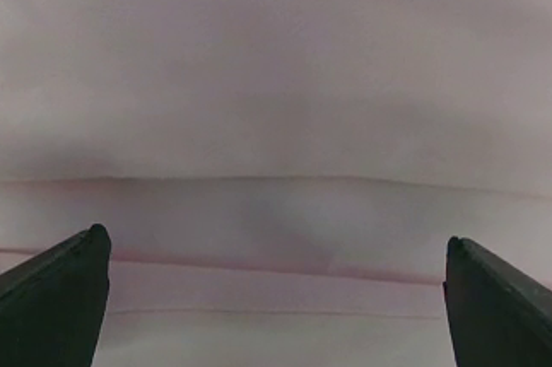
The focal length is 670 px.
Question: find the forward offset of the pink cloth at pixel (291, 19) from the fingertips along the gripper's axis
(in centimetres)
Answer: 5.2 cm

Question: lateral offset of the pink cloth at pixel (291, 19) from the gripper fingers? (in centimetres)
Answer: right 0.3 cm

